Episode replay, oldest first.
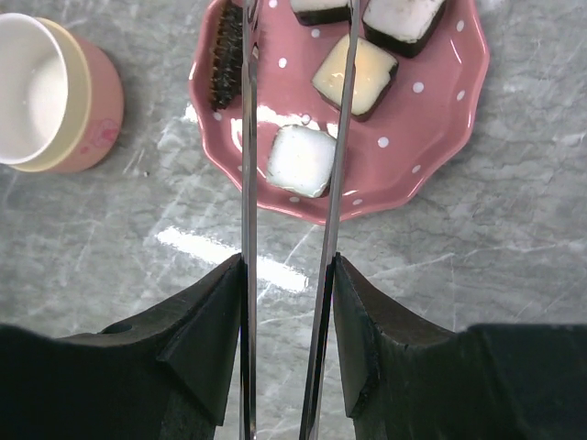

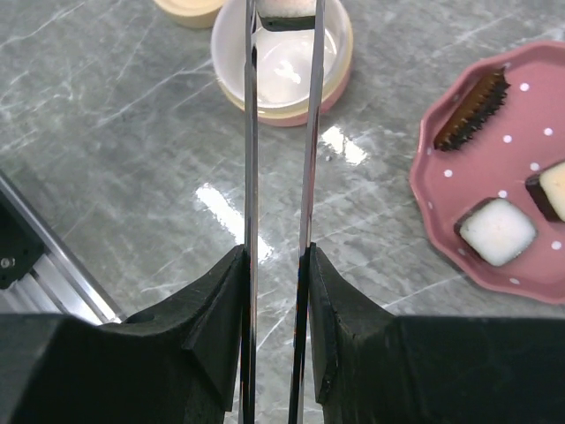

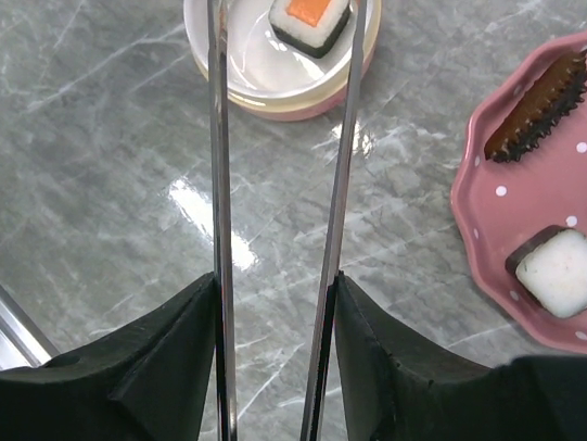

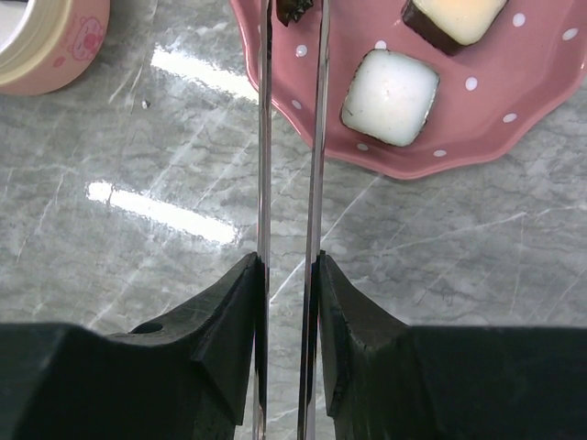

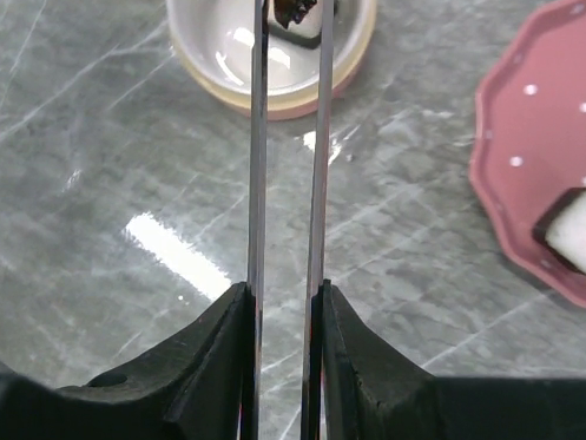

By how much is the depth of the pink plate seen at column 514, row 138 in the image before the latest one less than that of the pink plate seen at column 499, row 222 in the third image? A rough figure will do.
7 centimetres.
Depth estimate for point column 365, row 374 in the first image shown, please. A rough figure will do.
Around 7 centimetres.
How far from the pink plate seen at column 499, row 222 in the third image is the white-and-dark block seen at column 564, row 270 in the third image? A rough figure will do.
Around 5 centimetres.
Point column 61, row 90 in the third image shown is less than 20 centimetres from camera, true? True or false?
False.
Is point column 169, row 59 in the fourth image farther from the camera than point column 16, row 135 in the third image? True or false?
False.
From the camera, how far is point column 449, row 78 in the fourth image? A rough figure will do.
Around 20 centimetres.
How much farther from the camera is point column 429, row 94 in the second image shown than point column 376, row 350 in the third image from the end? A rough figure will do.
22 centimetres.
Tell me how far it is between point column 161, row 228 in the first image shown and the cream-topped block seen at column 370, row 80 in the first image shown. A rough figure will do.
Around 20 centimetres.
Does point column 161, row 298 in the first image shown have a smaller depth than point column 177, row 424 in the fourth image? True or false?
False.
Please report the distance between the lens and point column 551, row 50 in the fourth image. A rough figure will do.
Around 20 centimetres.
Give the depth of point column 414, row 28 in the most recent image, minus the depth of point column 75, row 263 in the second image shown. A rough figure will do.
-7 centimetres.
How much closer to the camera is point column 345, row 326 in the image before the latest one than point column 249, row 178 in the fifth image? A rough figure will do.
23 centimetres.
